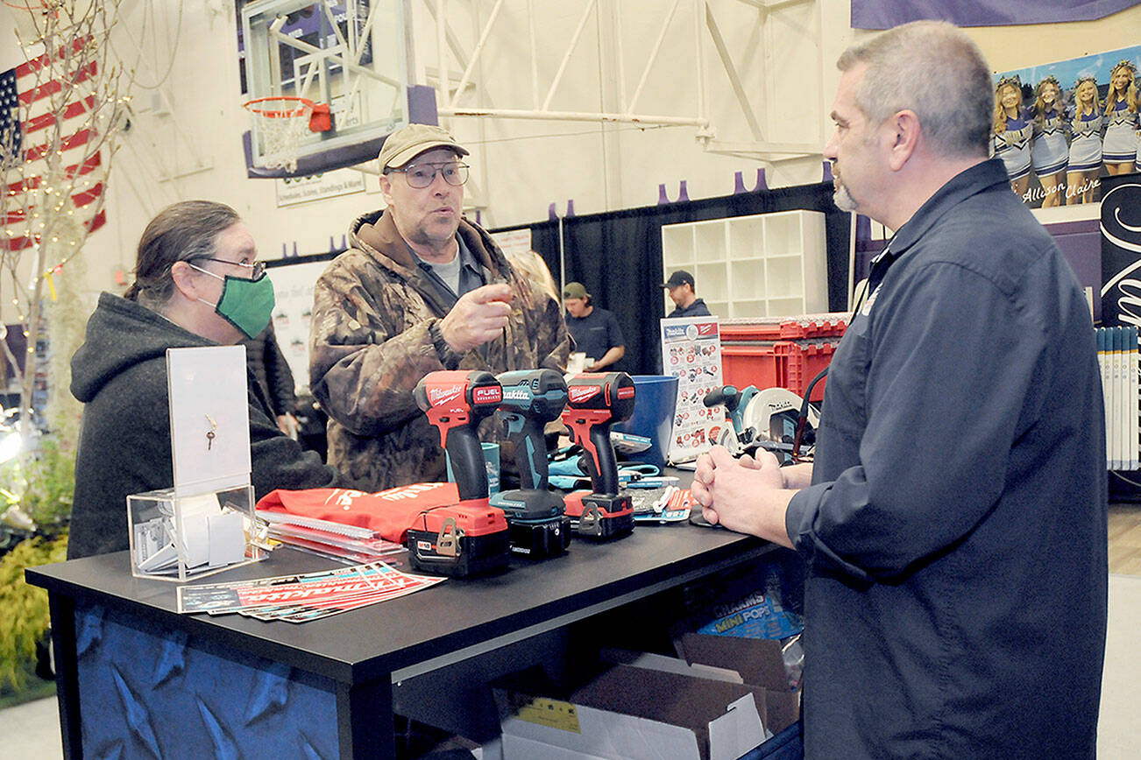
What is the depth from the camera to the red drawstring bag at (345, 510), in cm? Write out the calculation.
Edge pixels: (256, 508), (458, 500)
Real size parallel to the image plane ~ 32.9 cm
Apparent size = sqrt((458 - 256)**2 + (508 - 500)**2) = 202 px
Focal length ~ 940 px
Distance = focal length * real size / apparent size = 940 * 32.9 / 202 = 153.1 cm
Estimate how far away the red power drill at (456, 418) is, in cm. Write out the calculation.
Edge pixels: (459, 370), (457, 578)
Real size parallel to the image plane ~ 30.0 cm
Apparent size = sqrt((459 - 457)**2 + (578 - 370)**2) = 208 px
Distance = focal length * real size / apparent size = 940 * 30.0 / 208 = 135.6 cm
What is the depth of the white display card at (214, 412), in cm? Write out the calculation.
Edge pixels: (205, 347), (214, 492)
Real size parallel to the image plane ~ 22.0 cm
Apparent size = sqrt((214 - 205)**2 + (492 - 347)**2) = 145 px
Distance = focal length * real size / apparent size = 940 * 22.0 / 145 = 142.6 cm
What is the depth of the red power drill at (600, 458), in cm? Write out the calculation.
Edge pixels: (601, 374), (601, 540)
Real size parallel to the image plane ~ 26.9 cm
Apparent size = 540 - 374 = 166 px
Distance = focal length * real size / apparent size = 940 * 26.9 / 166 = 152.3 cm
